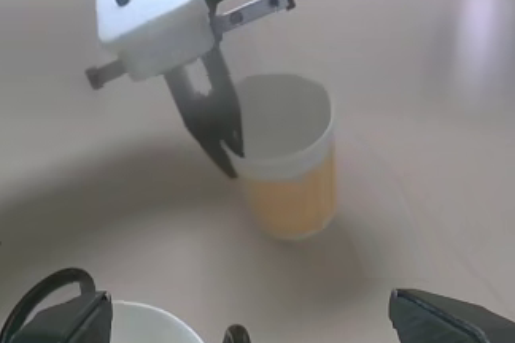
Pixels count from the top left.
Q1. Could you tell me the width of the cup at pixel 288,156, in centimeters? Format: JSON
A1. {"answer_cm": 6}

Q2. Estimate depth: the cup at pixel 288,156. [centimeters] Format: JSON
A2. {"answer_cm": 34}

